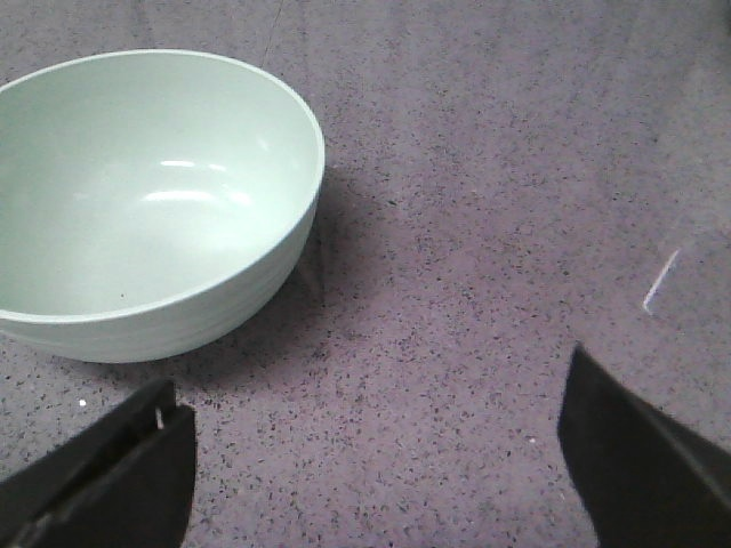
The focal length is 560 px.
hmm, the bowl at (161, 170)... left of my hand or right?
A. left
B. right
A
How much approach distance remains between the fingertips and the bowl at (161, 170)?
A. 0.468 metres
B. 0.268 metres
B
